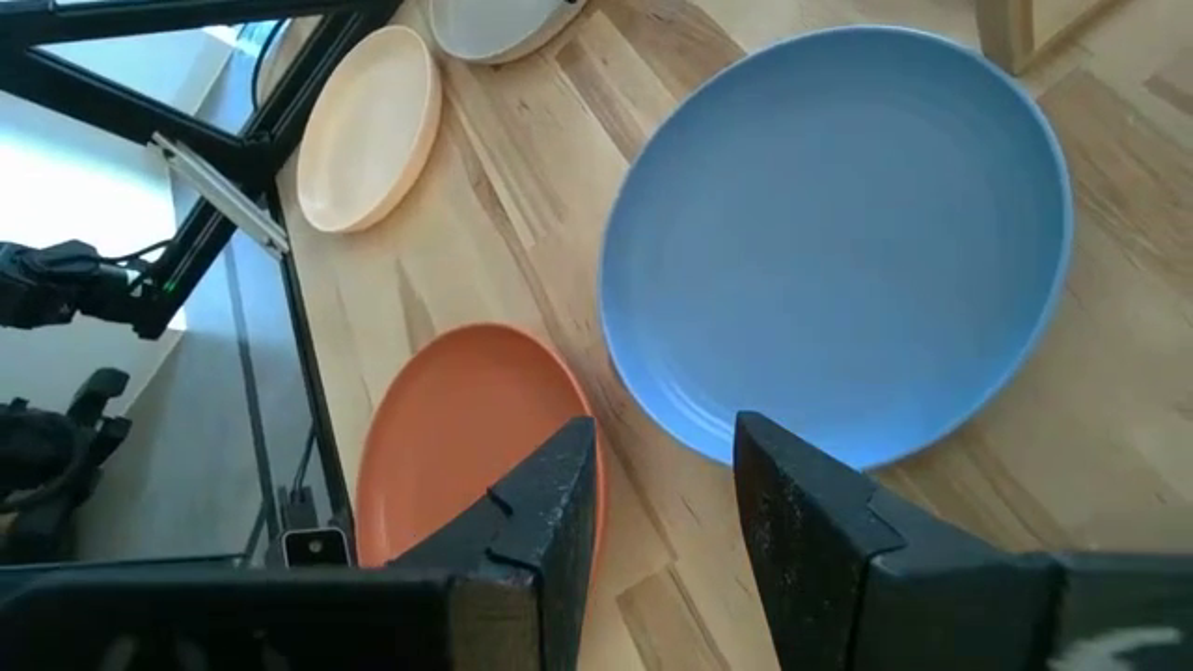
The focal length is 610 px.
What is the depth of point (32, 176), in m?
2.606
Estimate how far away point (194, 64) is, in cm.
268.4
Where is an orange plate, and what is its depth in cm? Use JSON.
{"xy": [481, 397], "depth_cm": 37.8}
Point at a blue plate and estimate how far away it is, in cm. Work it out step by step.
Location: (834, 260)
Edge pixels: (606, 233), (1066, 258)
Size in the image = sqrt((1066 - 606)^2 + (258 - 233)^2) = 461 px
Real size ≈ 19.5 cm
Depth = focal length * real size / size in the image = 610 * 19.5 / 461 = 25.8 cm
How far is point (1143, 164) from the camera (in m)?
0.221
